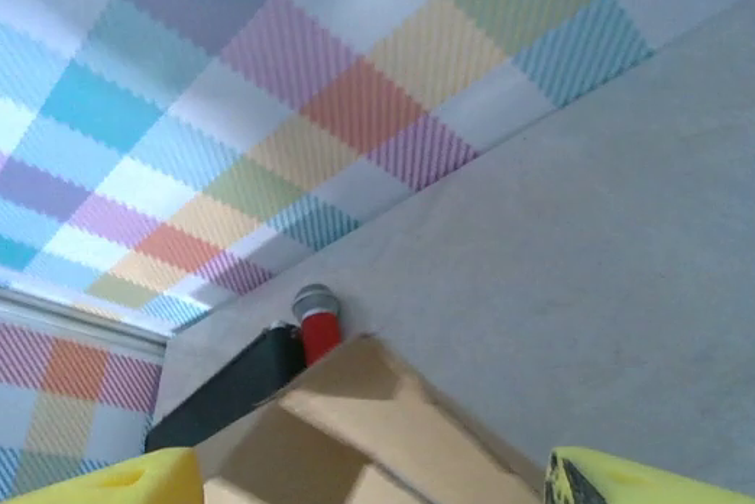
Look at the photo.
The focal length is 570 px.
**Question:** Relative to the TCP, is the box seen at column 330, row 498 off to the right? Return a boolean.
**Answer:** False

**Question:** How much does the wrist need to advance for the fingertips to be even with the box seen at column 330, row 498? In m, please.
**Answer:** 0.115 m

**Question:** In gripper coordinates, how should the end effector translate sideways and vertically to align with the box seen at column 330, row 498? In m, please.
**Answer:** Left by 0.017 m; down by 0.136 m

